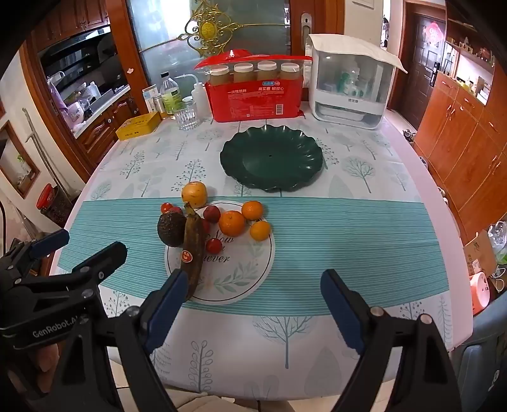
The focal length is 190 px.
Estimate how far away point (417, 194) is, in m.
0.374
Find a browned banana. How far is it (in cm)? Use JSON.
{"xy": [192, 255], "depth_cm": 29.7}
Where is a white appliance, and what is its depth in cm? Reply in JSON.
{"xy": [351, 76], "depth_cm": 41.1}
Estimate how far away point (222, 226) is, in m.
0.332
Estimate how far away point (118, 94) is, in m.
1.226
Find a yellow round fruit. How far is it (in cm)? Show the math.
Position in the image: (194, 192)
Endpoints: (181, 194), (207, 194)
Size in the image = 207 - 181 = 26 px
Actual size ~ 5.1 cm
Distance from the camera = focal length * actual size / size in the image = 190 * 5.1 / 26 = 37.3 cm
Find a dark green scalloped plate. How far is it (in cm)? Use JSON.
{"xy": [268, 157], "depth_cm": 45.4}
